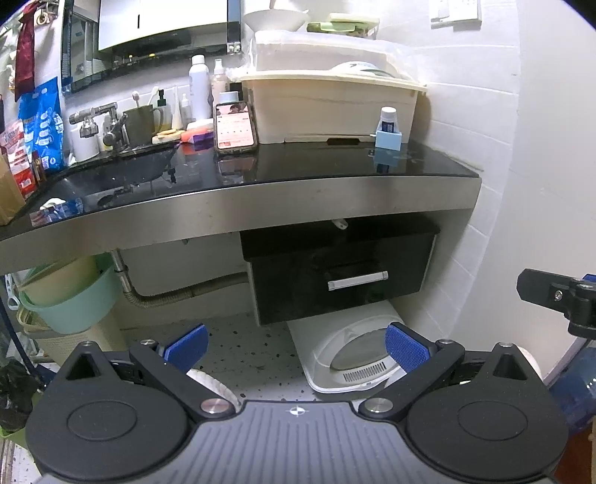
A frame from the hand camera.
- the spot at (x=288, y=23) depth estimate: 0.523 m
- depth reading for the spot at (x=381, y=95): 0.521 m
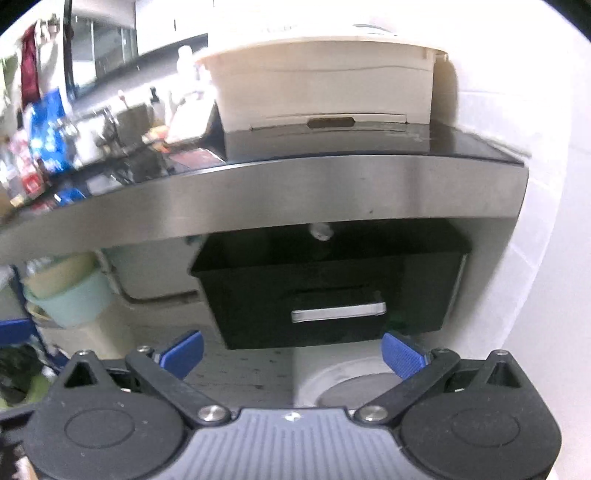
- the spot at (x=115, y=128) depth estimate: 0.597 m
- depth reading for the spot at (x=472, y=261): 0.406 m
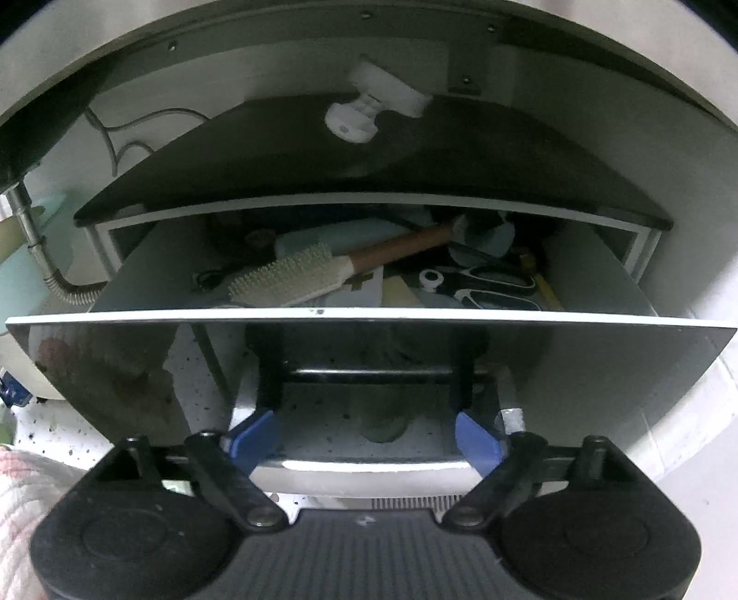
- the spot at (x=283, y=475) depth estimate: 0.125 m
- depth reading for the spot at (x=119, y=105): 0.432 m
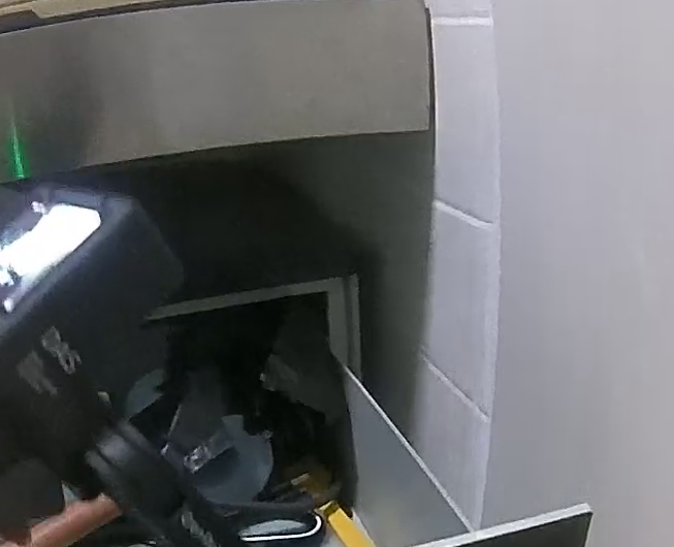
- the spot at (x=635, y=278) depth estimate: 0.276 m
- depth reading for the spot at (x=198, y=290): 0.495 m
